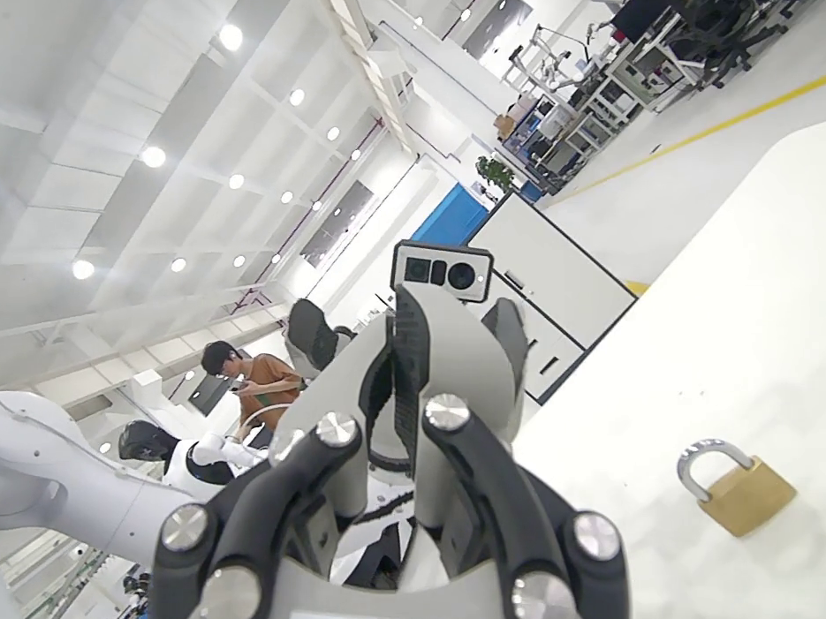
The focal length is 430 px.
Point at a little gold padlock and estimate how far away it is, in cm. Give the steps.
Location: (740, 489)
Opposite edges: (706, 512), (753, 456)
Span in pixels = sqrt((753 - 706)**2 + (512 - 456)**2) = 73 px
Actual span ~ 4.2 cm
Depth = focal length * actual span / span in pixels = 430 * 4.2 / 73 = 24.7 cm
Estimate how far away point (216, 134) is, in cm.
486.9
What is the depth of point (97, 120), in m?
3.62
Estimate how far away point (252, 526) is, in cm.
6.8
